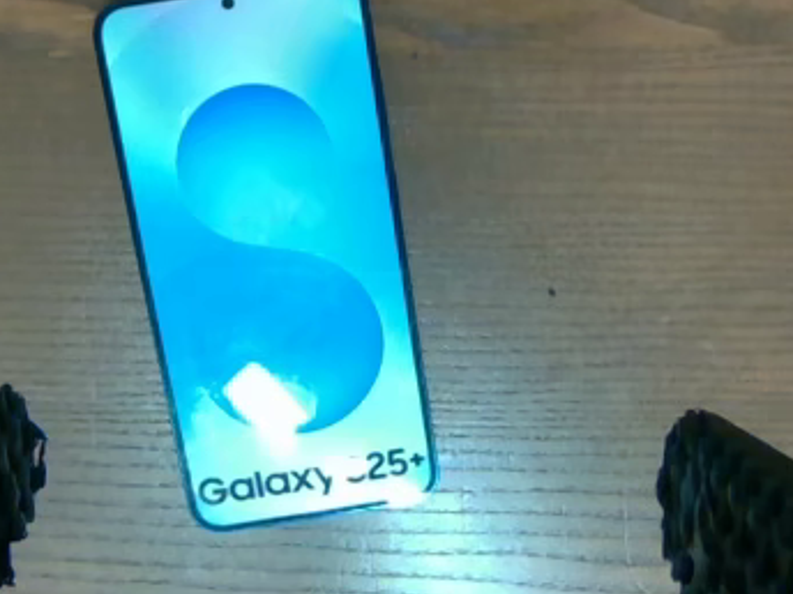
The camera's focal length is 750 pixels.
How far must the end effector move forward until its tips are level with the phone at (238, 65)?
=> 0.127 metres.
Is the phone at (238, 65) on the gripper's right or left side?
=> Left.
